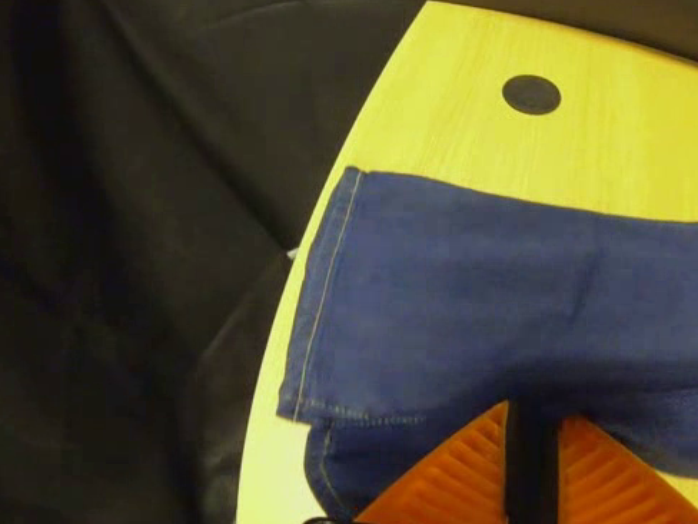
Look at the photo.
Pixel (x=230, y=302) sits 79.7 centimeters from the camera.
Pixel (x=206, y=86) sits 56.6 centimeters from the camera.
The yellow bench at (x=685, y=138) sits 32.5 centimeters from the camera.
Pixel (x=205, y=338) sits 75.0 centimeters from the camera.
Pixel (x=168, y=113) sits 57.6 centimeters from the camera.
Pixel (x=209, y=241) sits 72.7 centimeters from the camera.
